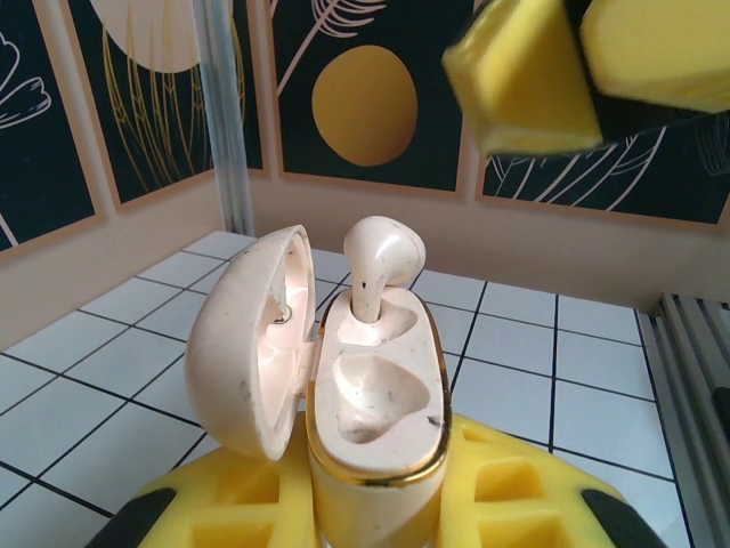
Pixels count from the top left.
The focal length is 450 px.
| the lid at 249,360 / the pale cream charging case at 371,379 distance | 0.023 m |
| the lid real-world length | 0.041 m |
